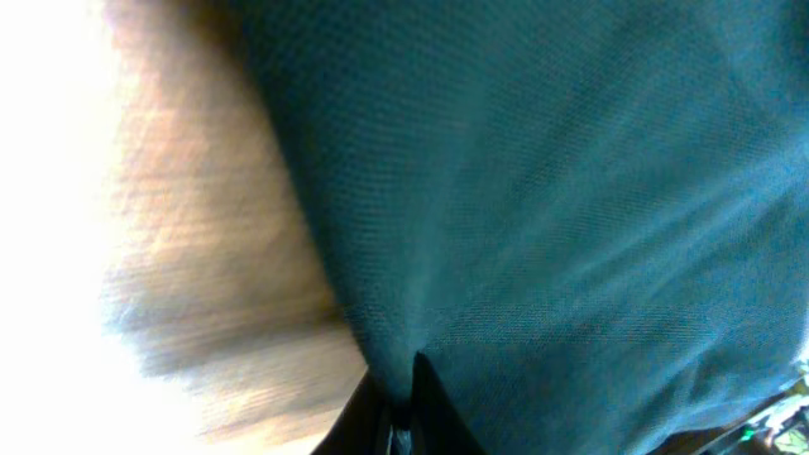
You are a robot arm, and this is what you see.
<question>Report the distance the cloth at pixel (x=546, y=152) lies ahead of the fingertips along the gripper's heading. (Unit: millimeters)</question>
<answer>21mm</answer>
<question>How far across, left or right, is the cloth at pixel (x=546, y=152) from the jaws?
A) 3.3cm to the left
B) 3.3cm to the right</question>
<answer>B</answer>
